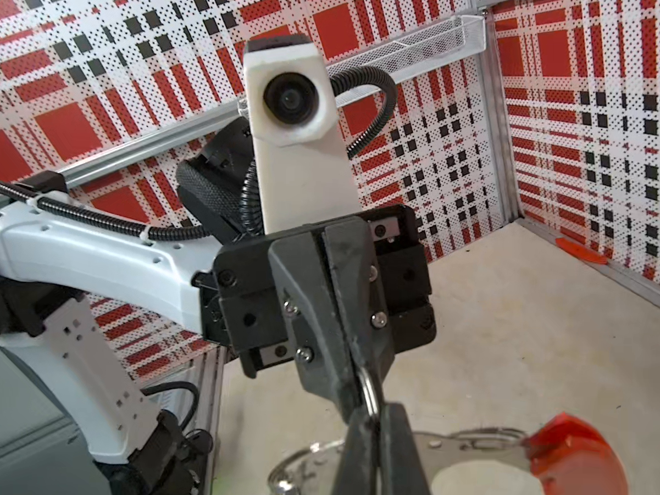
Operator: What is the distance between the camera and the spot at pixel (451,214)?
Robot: 0.857 meters from the camera.
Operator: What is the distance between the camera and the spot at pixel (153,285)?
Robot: 0.312 meters from the camera.
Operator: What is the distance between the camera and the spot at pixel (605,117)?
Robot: 0.525 meters from the camera.
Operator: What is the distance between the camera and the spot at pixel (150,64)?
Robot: 0.644 meters from the camera.
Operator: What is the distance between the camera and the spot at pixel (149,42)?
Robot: 0.631 meters from the camera.
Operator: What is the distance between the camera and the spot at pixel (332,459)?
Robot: 0.127 meters from the camera.
